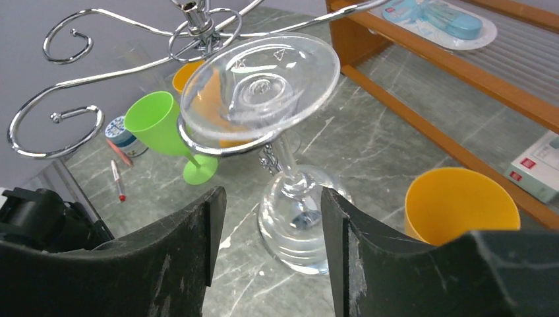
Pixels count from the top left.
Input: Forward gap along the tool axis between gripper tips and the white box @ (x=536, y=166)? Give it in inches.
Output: 5.3 in
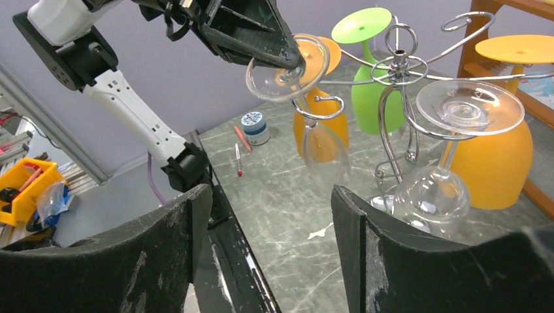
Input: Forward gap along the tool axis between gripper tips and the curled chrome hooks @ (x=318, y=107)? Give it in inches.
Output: 4.8 in
